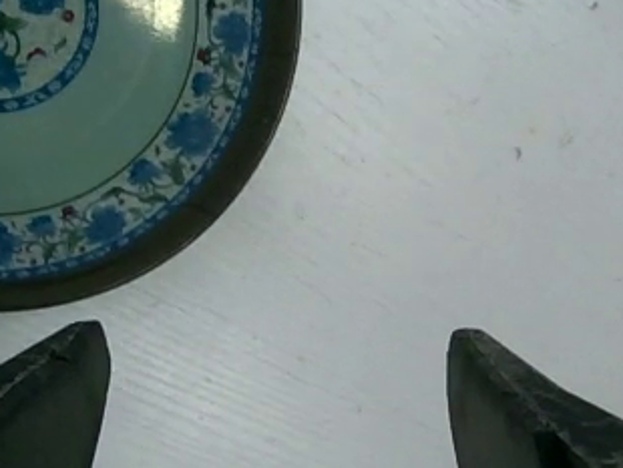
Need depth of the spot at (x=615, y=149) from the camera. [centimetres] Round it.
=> 28 centimetres
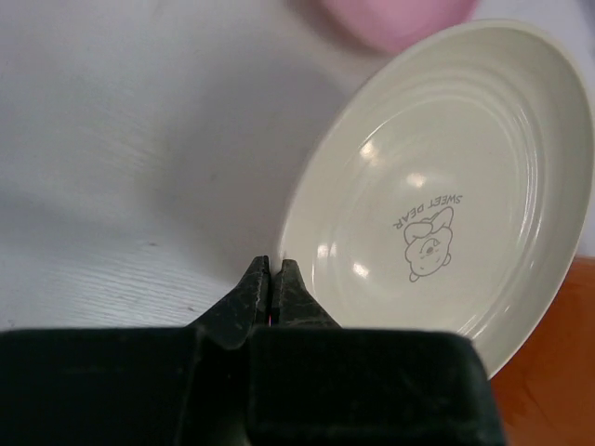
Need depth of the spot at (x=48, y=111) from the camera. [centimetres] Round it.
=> 16 centimetres
